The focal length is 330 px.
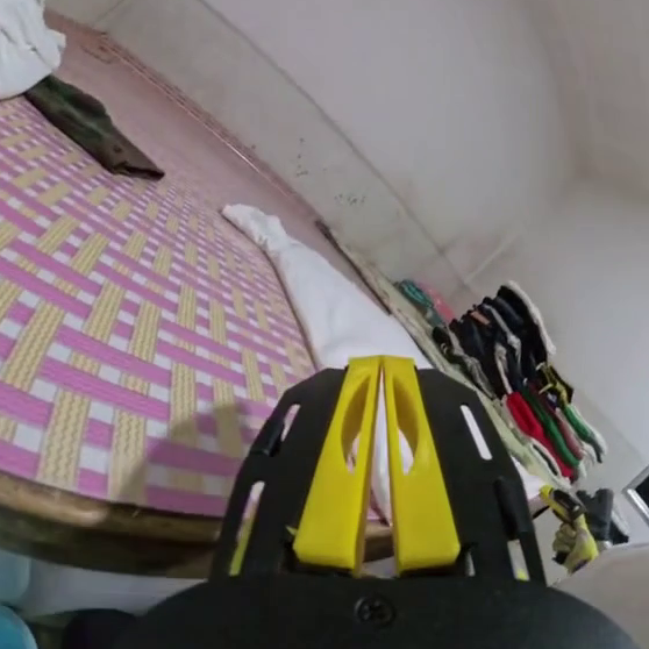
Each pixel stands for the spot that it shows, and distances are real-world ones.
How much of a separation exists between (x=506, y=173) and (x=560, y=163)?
31.01 inches

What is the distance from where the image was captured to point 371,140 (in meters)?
2.203

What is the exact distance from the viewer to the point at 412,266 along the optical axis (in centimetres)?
290.2

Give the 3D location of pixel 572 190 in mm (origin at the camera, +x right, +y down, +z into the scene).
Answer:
(2573, -1551, 2697)

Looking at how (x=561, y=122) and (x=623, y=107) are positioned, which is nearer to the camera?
(x=623, y=107)

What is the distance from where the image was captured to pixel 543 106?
223.2cm

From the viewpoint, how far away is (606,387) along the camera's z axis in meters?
1.859

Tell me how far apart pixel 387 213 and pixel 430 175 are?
19.28 inches

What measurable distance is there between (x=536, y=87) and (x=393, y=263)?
2.177m

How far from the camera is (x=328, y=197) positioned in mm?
2360

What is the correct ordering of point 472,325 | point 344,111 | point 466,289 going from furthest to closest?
point 466,289 > point 344,111 > point 472,325

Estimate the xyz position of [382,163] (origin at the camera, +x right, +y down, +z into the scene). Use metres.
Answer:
(0.391, -1.233, 2.322)

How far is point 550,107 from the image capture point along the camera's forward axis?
223.6 cm

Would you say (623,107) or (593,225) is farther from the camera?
(593,225)

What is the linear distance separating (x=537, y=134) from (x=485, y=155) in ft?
2.262

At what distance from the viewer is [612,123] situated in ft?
6.009

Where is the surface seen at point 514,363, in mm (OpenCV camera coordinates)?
(905, 177, 1381)

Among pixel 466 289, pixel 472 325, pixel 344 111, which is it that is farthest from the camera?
pixel 466 289

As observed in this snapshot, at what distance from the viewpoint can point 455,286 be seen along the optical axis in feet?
10.482

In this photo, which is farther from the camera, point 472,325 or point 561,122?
point 561,122

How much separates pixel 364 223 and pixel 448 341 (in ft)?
4.800

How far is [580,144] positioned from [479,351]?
116.32 inches

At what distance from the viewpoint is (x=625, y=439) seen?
5.293 feet
